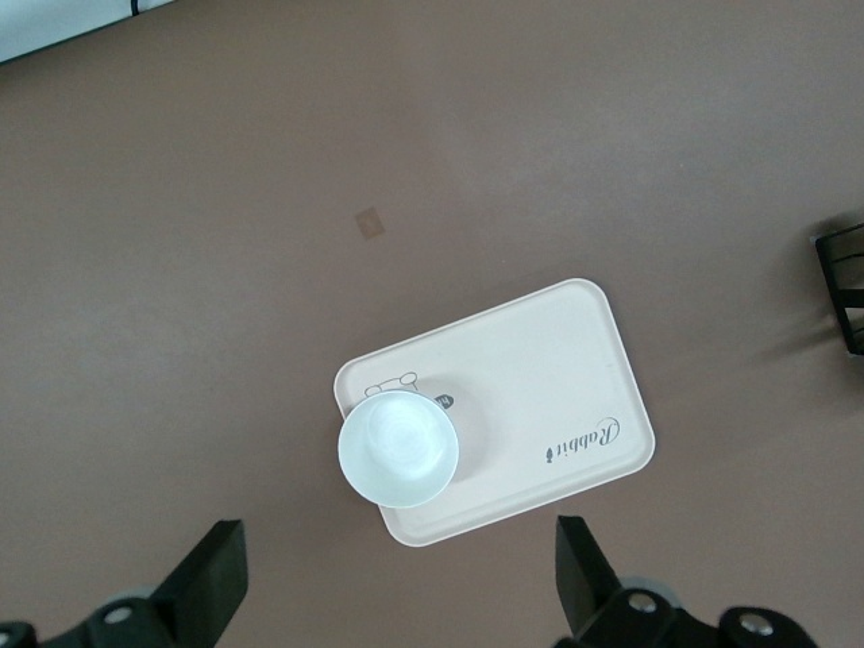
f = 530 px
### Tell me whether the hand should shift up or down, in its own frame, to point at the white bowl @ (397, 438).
down

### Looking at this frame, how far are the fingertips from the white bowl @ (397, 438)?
around 0.393 m

